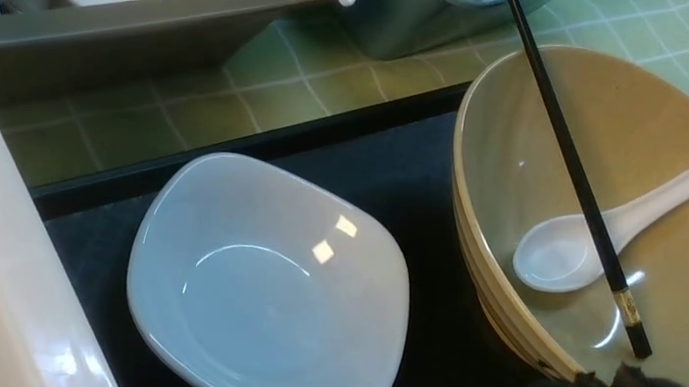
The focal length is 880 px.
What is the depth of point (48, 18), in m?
0.347
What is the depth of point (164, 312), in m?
0.388
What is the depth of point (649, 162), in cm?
49.7
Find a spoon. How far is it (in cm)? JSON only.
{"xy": [556, 255], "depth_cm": 48.6}
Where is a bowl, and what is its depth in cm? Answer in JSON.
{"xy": [269, 287], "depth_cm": 42.2}
